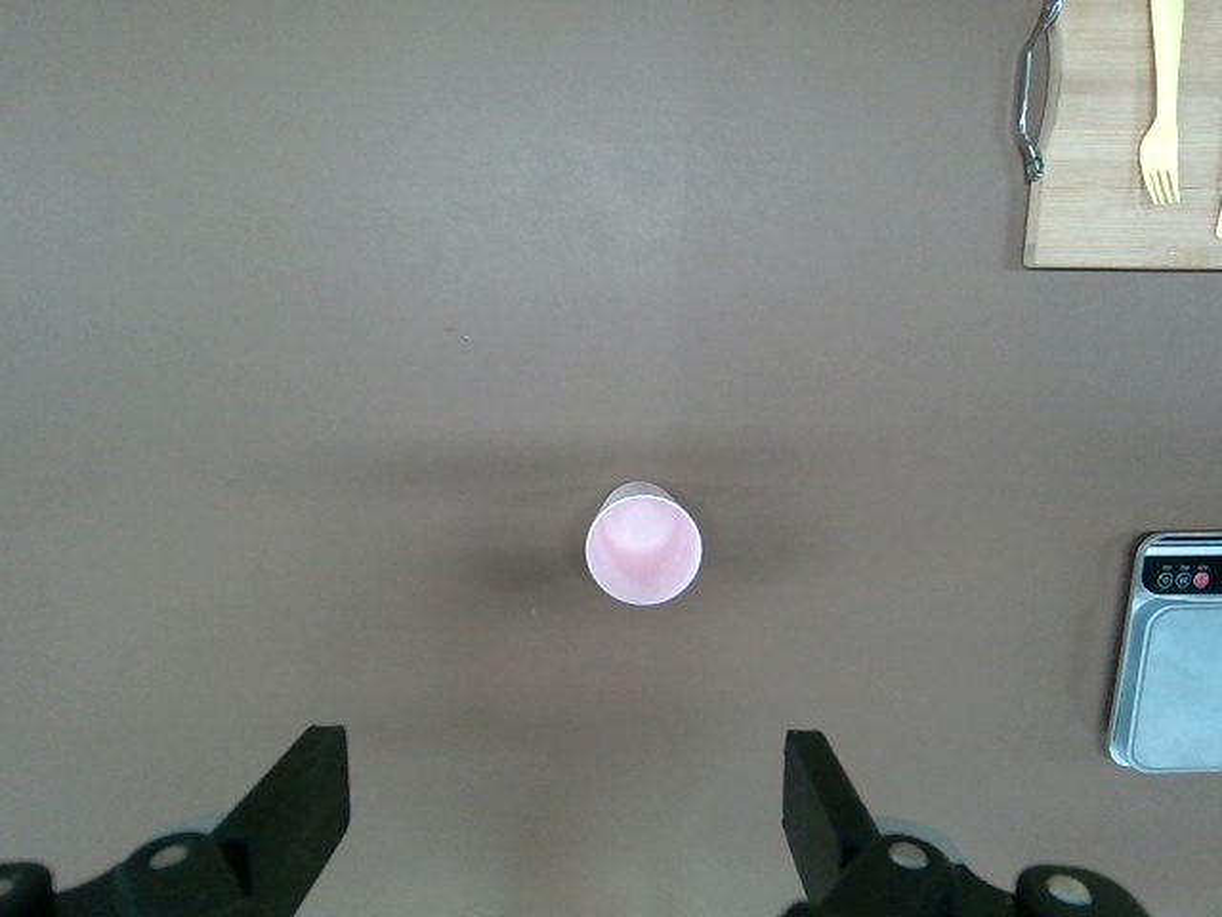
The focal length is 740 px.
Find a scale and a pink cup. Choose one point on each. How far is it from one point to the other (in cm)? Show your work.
Scale: at (1165, 730), depth ≈ 58.9 cm
Pink cup: at (642, 543), depth ≈ 56.4 cm
Offset across the image ≈ 44.8 cm
Depth offset = 58.9 − 56.4 = 2.5 cm
Distance = √(offset across the image² + depth offset²) = √(44.8² + 2.5²) = 44.9 cm
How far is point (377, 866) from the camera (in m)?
0.626
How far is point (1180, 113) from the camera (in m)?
0.519
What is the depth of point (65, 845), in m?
0.610
